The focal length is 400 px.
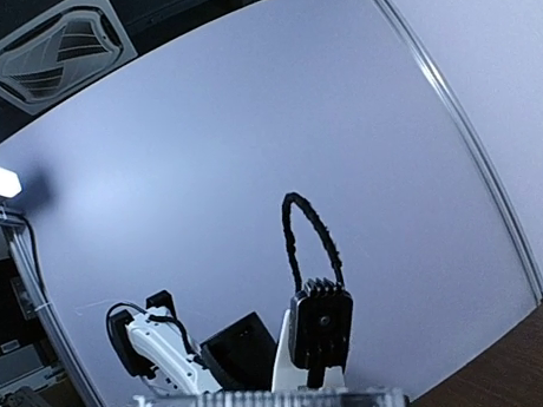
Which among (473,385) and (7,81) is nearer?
(473,385)

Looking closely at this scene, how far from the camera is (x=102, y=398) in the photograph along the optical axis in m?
0.729

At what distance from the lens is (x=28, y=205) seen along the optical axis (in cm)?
76.4

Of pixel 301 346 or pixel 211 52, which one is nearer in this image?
pixel 301 346

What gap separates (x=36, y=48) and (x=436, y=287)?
90.58 inches

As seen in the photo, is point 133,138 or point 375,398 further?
point 133,138

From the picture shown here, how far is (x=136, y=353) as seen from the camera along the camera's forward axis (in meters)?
0.497

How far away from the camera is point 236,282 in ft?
2.561

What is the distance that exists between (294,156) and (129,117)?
1.180 ft

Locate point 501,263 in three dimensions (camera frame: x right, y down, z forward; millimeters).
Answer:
(537, 137, 826)

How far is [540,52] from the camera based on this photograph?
21.64 inches

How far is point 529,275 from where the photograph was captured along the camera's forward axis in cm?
81.7

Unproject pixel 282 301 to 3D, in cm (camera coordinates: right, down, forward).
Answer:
(2.3, 19.4, 78.1)

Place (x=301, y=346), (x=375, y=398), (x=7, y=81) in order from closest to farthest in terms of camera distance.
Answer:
(x=375, y=398)
(x=301, y=346)
(x=7, y=81)

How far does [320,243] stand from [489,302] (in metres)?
0.430

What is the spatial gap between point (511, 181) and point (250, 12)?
701 millimetres

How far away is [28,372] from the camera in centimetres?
360.6

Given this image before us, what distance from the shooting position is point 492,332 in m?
0.805

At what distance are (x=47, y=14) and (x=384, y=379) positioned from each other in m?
2.211

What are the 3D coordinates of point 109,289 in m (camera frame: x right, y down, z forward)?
(-0.330, 0.175, 0.759)

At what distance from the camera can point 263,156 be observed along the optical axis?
2.672 ft

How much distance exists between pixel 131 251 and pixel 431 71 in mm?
778

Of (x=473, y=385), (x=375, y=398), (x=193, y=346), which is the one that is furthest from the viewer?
(x=473, y=385)
